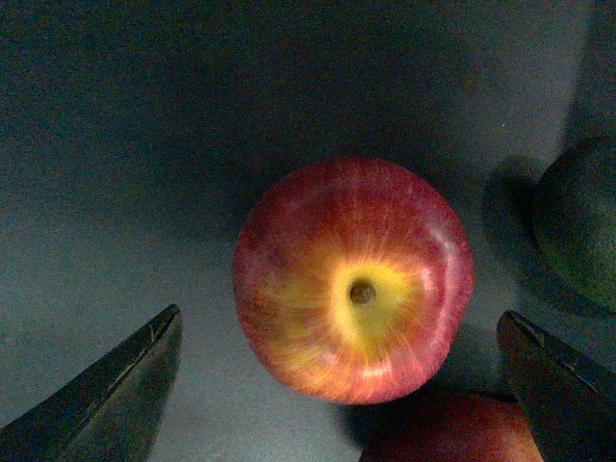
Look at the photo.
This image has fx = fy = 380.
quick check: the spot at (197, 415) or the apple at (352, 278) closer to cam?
apple at (352, 278)
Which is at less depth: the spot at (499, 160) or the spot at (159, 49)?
spot at (159, 49)
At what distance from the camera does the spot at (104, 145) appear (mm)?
150
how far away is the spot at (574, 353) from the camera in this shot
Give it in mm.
81
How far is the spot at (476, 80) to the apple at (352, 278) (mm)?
130
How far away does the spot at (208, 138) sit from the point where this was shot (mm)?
157
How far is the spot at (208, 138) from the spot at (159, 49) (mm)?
40
